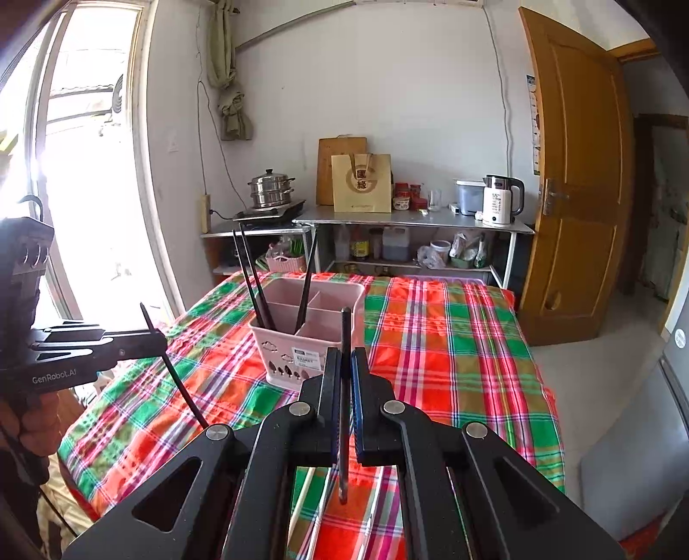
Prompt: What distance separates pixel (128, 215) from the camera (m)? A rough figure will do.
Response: 1.15 m

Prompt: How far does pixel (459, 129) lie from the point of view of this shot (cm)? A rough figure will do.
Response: 125 cm

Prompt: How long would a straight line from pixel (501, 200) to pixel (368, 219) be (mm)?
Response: 651 mm

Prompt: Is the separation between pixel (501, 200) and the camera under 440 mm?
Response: No

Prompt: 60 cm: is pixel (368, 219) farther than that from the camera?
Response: Yes

